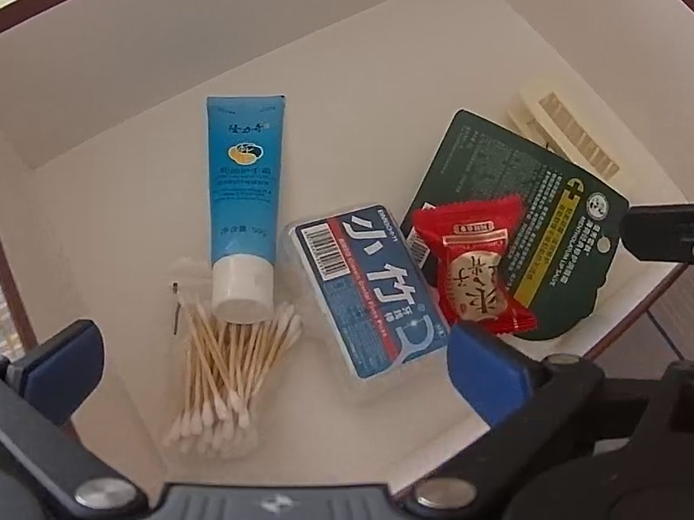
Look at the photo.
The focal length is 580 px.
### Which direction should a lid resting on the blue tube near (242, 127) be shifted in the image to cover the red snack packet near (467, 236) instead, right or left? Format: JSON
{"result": "right"}

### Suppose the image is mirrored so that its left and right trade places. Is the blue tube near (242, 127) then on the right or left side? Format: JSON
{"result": "right"}

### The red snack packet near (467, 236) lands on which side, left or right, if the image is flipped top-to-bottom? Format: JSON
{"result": "right"}

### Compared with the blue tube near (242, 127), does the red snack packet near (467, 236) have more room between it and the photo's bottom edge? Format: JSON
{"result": "no"}

